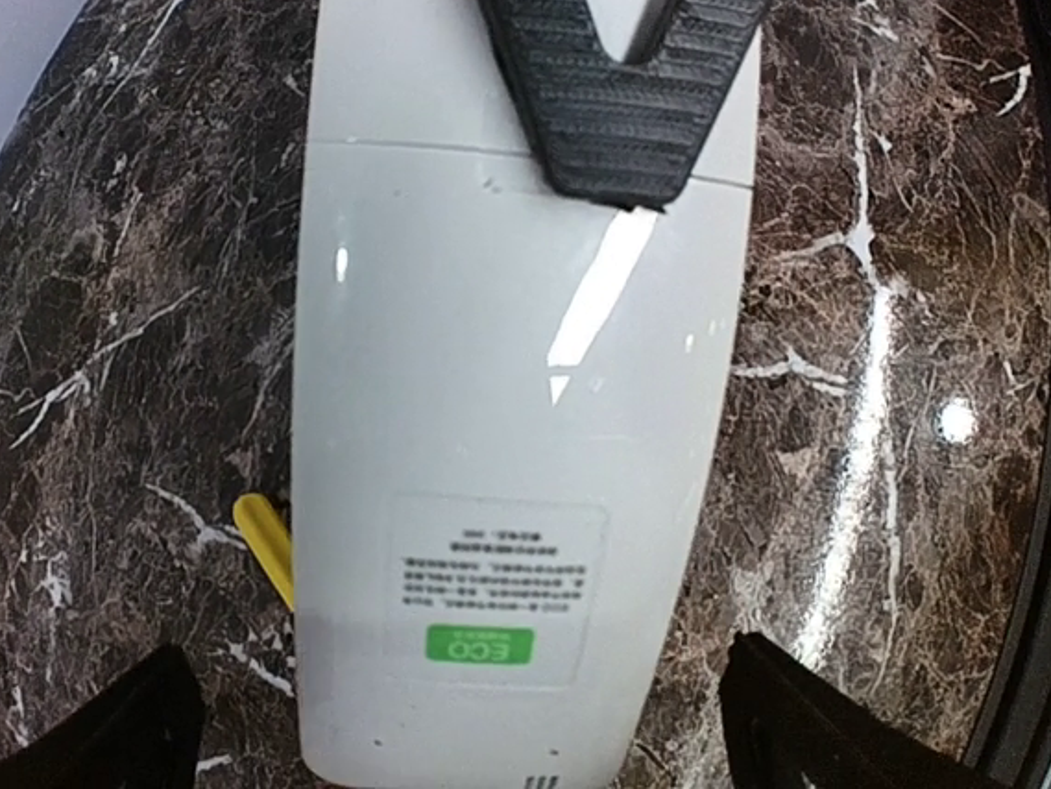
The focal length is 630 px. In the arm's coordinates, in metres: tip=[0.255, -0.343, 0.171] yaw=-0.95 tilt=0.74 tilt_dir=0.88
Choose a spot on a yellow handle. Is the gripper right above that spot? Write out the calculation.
Yellow handle: at (261, 525)
Spot straight below the gripper: (463, 683)
Gap right in the image ≈ -0.121 m
Gap up in the image ≈ 0.028 m
Image right, in the arm's axes = (cos(yaw), sin(yaw)) = (cos(-0.95), sin(-0.95)) = (0.582, -0.813)
Image up, in the arm's axes = (-sin(yaw), cos(yaw)) = (0.813, 0.582)
Move = gap right × image right + gap up × image up = -0.121 × (0.582, -0.813) + 0.028 × (0.813, 0.582) = (-0.048, 0.115) m
Goal = tip + move = (0.255, -0.343) + (-0.048, 0.115) = (0.207, -0.228) m
Distance to move = √((-0.048)² + 0.115²) = 0.125 m
Lined up (within 0.02 m)? 0.125 ≥ 0.02, so no
